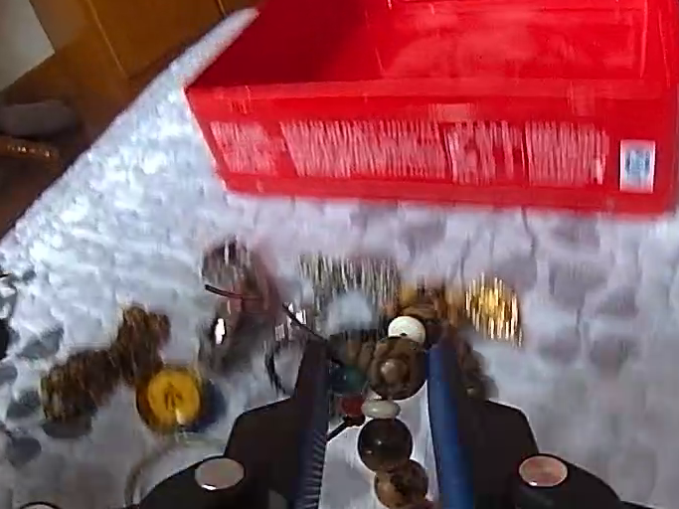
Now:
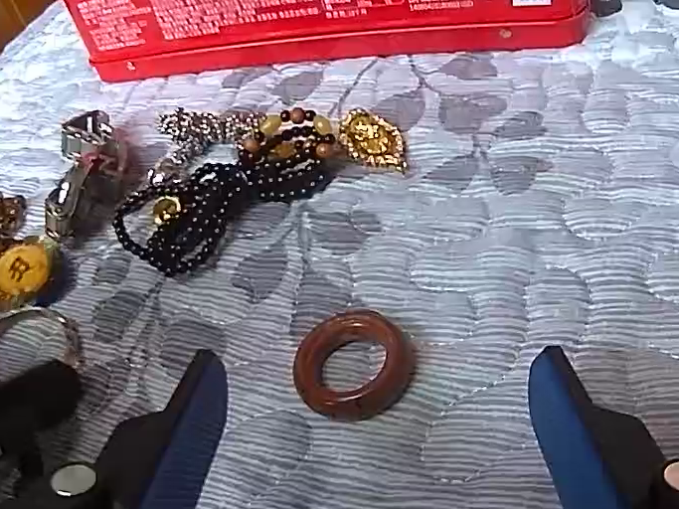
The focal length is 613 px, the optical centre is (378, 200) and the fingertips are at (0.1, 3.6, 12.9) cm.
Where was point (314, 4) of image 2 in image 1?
[443, 169]
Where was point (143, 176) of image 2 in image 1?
[283, 311]
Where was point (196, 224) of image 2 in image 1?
[344, 385]
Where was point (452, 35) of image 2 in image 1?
[562, 196]
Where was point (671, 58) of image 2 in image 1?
out of view
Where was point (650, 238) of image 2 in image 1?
out of view
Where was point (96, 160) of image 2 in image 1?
[243, 298]
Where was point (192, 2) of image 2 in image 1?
[326, 144]
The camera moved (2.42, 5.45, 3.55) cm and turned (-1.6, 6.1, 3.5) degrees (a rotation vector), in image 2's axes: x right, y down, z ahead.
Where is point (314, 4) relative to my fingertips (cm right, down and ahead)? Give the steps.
Same point in image 1: (443, 169)
Lens distortion: small
Corrected for the turn = (443, 169) rotated by (1.6, -6.1, -3.5) degrees = (375, 150)
Disparity in y = 150 - 4 = 146 px
Pixels from centre = 150 - 200 = -50 px
Depth = (focal length * move down - pixels from centre * move ahead) / disparity = (613 * 5.45 - (-50) * 3.55) / 146 = (3340.85 - (-177.5)) / 146 = 3518.35 / 146 = 24.1 cm
Right of the camera ≈ -2.6 cm
Down from the camera ≈ -8.0 cm
Offset = (right, down, depth) - fingertips = (-2.6, -8.0, 24.1) - (0.1, 3.6, 12.9) = (-2.7, -11.6, 11.2) cm
Between the fingers? no
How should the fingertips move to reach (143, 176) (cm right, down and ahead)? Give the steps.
Same point in image 1: (283, 311)
Lens distortion: small
Corrected for the turn = (283, 311) rotated by (1.6, -6.1, -3.5) degrees = (222, 303)
Disparity in y = 303 - 176 = 127 px
Pixels from centre = 303 - 200 = 103 px
Depth = (focal length * move down - pixels from centre * move ahead) / disparity = (613 * 5.45 - 103 * 3.55) / 127 = (3340.85 - 365.65) / 127 = 2975.2 / 127 = 23.4 cm
Right of the camera ≈ -9.5 cm
Down from the camera ≈ -1.0 cm
Offset = (right, down, depth) - fingertips = (-9.5, -1.0, 23.4) - (0.1, 3.6, 12.9) = (-9.6, -4.6, 10.5) cm
Between the fingers? no
